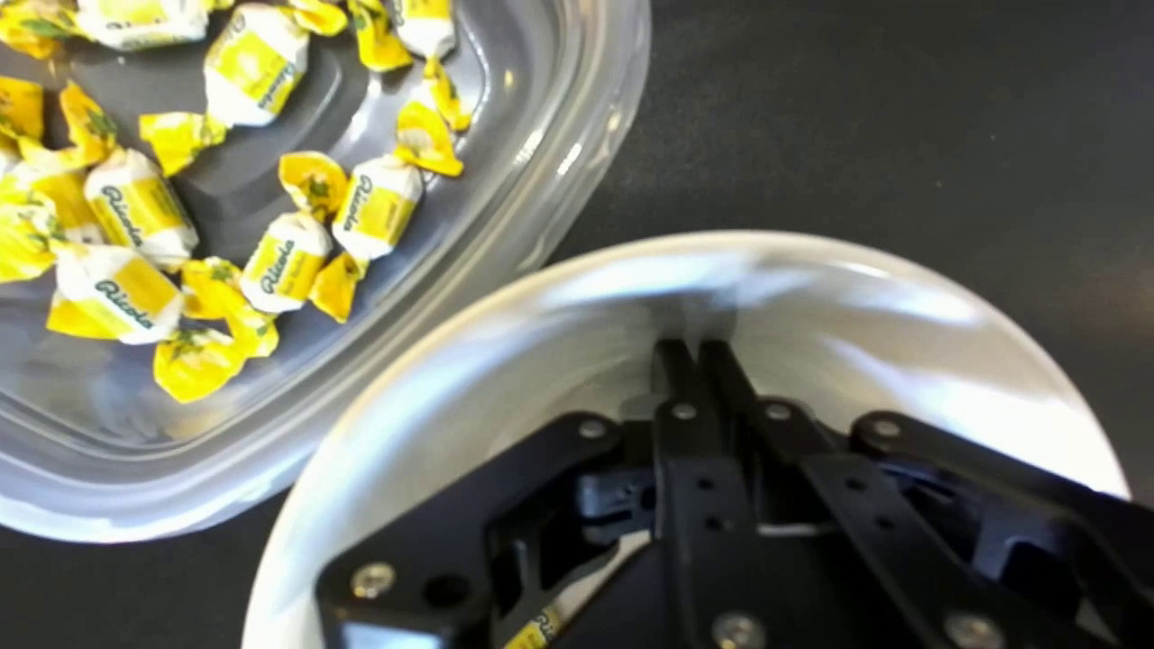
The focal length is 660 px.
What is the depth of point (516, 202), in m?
0.166
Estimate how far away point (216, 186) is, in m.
0.166
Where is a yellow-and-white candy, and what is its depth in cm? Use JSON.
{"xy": [114, 287], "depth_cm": 15.0}
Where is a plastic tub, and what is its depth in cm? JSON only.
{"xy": [130, 467], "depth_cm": 15.3}
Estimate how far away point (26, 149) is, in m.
0.156
